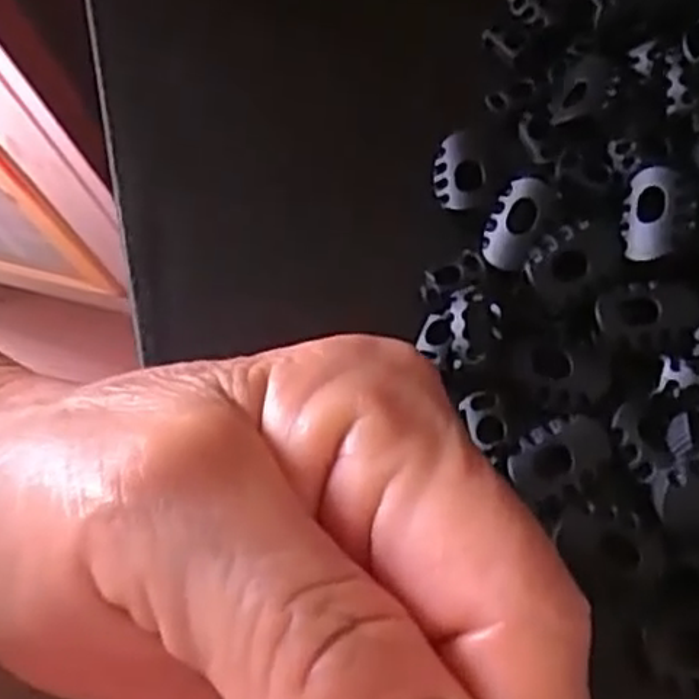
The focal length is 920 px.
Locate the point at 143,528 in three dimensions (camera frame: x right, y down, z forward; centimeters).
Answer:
(-2.5, 2.2, 11.7)

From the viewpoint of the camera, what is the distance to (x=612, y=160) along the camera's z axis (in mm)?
196

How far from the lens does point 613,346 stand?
0.606 ft

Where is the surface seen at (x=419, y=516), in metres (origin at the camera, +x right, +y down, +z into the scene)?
(0.010, 0.022, 0.123)

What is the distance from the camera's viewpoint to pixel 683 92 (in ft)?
0.623

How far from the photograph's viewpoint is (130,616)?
0.123 metres

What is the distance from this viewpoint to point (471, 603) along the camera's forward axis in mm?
118

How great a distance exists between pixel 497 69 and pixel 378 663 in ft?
0.536

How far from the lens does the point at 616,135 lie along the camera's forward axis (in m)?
0.197

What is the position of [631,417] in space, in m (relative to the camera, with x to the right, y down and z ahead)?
(0.058, 0.014, 0.184)

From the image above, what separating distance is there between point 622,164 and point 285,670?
0.133 m

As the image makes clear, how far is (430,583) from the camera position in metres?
0.120

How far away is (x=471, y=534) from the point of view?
121 millimetres

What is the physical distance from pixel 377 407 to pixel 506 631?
0.112ft

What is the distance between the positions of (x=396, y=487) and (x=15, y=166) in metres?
0.617

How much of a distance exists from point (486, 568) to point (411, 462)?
1.7 centimetres

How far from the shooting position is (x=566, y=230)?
19.2cm
